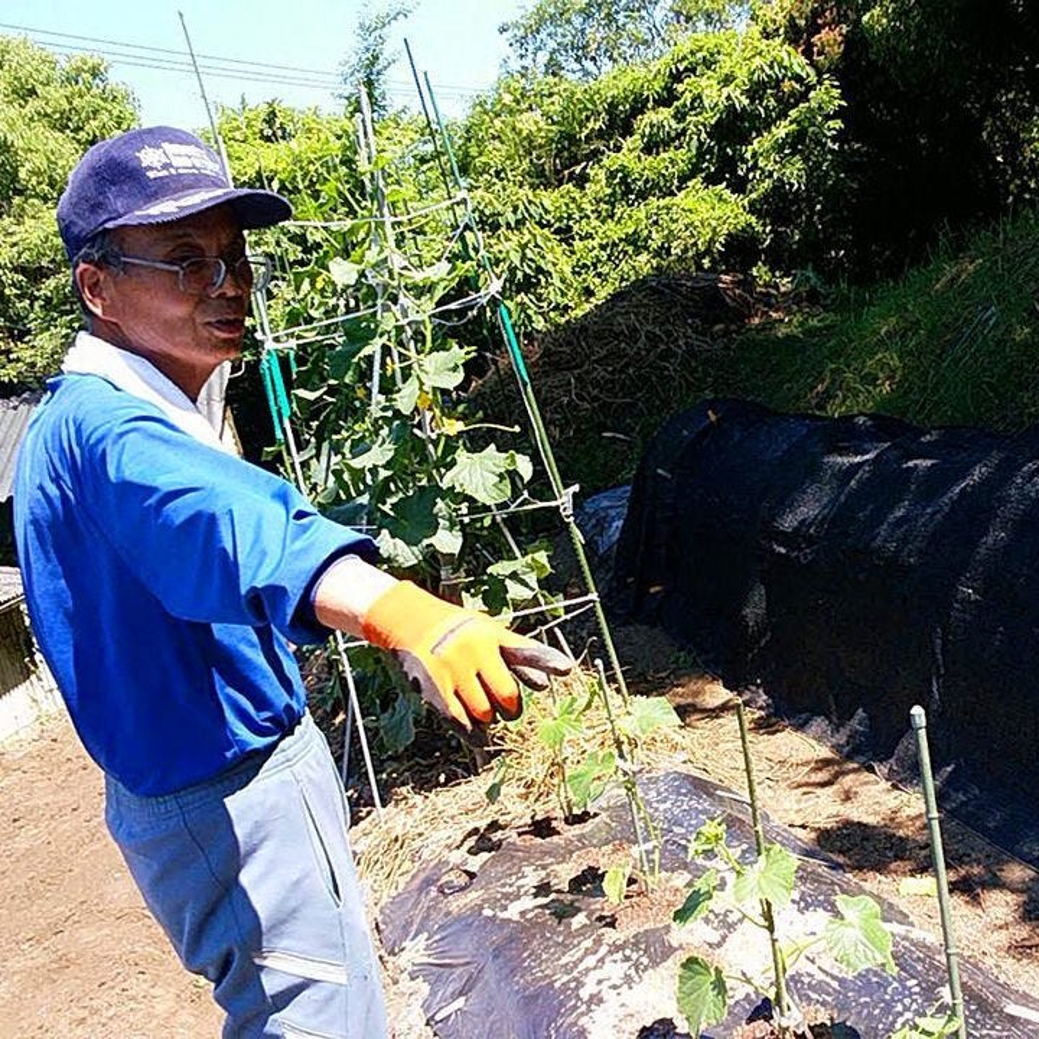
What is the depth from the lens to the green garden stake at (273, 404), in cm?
375.3
